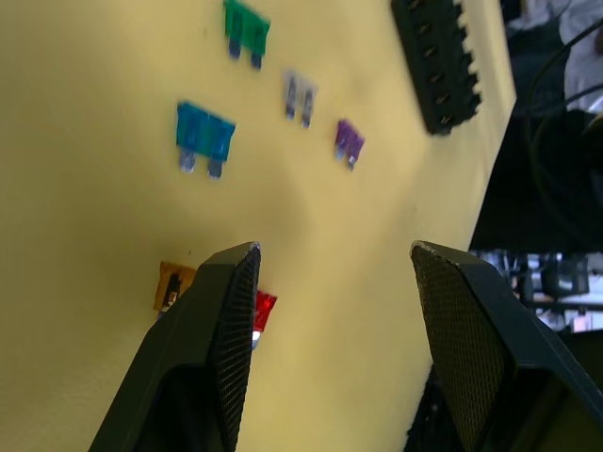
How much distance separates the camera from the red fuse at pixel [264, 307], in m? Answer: 0.120 metres.
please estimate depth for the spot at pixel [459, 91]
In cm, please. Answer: 24.0 centimetres.
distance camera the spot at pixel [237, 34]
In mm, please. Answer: 127 millimetres.
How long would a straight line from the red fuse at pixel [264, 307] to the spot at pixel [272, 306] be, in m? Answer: 0.004 metres.
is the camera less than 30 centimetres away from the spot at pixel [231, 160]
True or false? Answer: True.
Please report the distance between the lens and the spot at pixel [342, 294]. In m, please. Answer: 0.160 metres.
